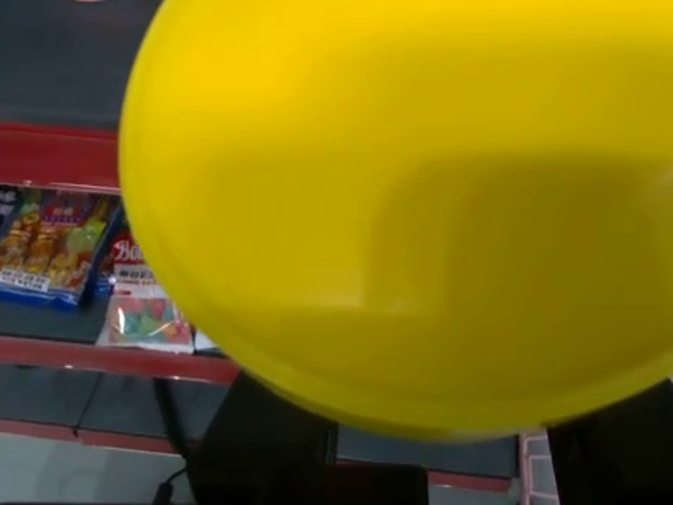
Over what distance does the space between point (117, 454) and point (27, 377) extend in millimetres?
239

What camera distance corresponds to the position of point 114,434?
1.031 metres

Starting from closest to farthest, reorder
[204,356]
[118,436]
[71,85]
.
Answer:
[71,85], [204,356], [118,436]

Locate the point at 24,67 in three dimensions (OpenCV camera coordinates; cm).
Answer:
(-19.8, -11.9, 34.5)

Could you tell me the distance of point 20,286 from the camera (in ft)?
2.325

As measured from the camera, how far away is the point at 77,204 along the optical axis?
0.767 metres

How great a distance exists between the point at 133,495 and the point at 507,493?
2.477 feet

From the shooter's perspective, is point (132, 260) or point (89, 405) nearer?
point (132, 260)

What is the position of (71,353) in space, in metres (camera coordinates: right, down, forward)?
(-0.346, 0.133, 0.703)

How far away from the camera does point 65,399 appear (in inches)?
41.88

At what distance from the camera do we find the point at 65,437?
106.1 centimetres

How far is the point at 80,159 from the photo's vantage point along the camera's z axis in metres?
0.319

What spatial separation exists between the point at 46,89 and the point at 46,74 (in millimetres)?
16

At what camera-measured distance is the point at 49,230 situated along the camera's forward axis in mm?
749

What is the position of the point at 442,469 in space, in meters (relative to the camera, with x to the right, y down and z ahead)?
(0.200, 0.411, 0.928)

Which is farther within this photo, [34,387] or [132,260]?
[34,387]

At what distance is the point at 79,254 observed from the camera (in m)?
0.727

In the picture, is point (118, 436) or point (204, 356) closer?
point (204, 356)

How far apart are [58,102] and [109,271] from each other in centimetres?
43.7

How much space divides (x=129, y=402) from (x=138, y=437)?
0.070m

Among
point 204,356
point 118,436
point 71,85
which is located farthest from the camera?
point 118,436

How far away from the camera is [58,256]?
2.384 feet

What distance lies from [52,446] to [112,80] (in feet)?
3.366
